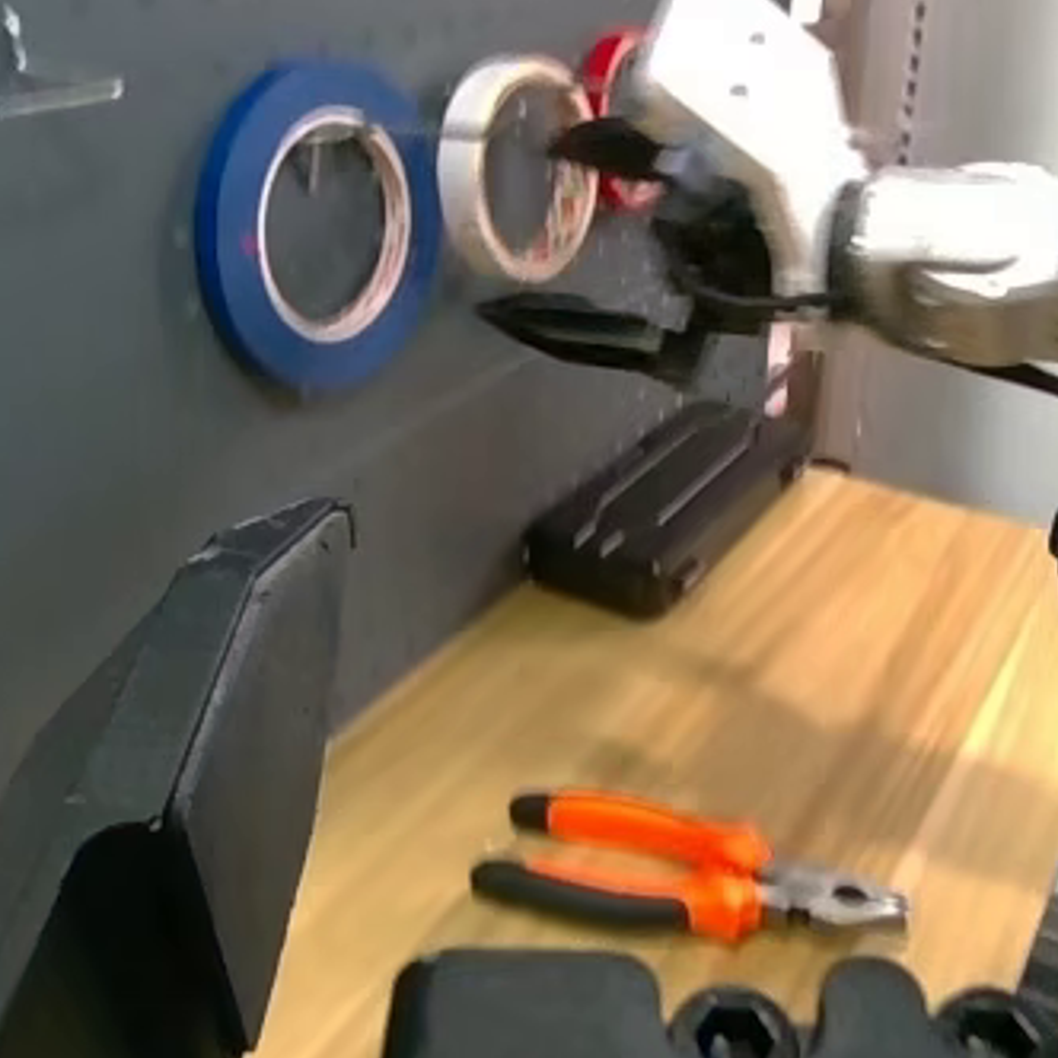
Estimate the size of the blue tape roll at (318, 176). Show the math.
Actual size ≈ 11.4 cm
Opposite edges: (318, 62), (318, 390)
Apparent size = 390 - 62 = 328 px
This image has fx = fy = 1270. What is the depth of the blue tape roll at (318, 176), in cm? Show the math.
Depth = focal length · actual size / apparent size = 1270 · 11.4 / 328 = 44.1 cm
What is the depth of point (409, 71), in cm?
48.4
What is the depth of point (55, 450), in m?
0.38
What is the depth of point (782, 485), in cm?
73.4
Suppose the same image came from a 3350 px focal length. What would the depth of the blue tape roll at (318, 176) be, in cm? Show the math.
Depth = focal length · actual size / apparent size = 3350 · 11.4 / 328 = 116.4 cm
